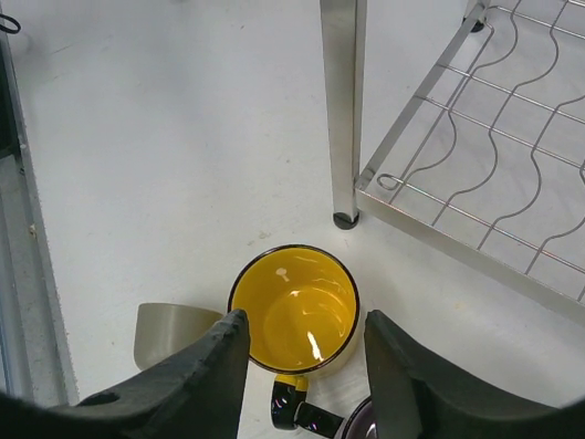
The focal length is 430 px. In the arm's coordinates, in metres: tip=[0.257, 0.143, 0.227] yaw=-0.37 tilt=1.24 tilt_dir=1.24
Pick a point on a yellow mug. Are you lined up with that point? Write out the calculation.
Yellow mug: at (295, 292)
Where the gripper would land if lowered straight down: (342, 380)
Gap right in the picture ~ -0.037 m
Gap up in the picture ~ 0.074 m
Picture right, in the arm's axes = (cos(yaw), sin(yaw)) = (cos(-0.37), sin(-0.37)) = (0.932, -0.362)
Picture up, in the arm's axes = (-sin(yaw), cos(yaw)) = (0.362, 0.932)
Move = gap right * picture right + gap up * picture up = -0.037 * (0.932, -0.362) + 0.074 * (0.362, 0.932) = (-0.008, 0.082) m
Target = tip + move = (0.257, 0.143) + (-0.008, 0.082) = (0.249, 0.225) m
Length of the move = sqrt((-0.008)**2 + 0.082**2) = 0.082 m
Lined up (within 0.02 m)? 0.082 >= 0.02, so no
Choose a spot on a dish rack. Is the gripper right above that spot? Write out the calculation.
Dish rack: at (520, 163)
Where the gripper would land if lowered straight down: (342, 380)
Gap right in the picture ~ 0.167 m
Gap up in the picture ~ 0.191 m
Picture right, in the arm's axes = (cos(yaw), sin(yaw)) = (cos(-0.37), sin(-0.37)) = (0.932, -0.362)
Picture up, in the arm's axes = (-sin(yaw), cos(yaw)) = (0.362, 0.932)
Move = gap right * picture right + gap up * picture up = 0.167 * (0.932, -0.362) + 0.191 * (0.362, 0.932) = (0.225, 0.118) m
Target = tip + move = (0.257, 0.143) + (0.225, 0.118) = (0.482, 0.261) m
Length of the move = sqrt(0.225**2 + 0.118**2) = 0.254 m
Lined up (within 0.02 m)? 0.254 >= 0.02, so no
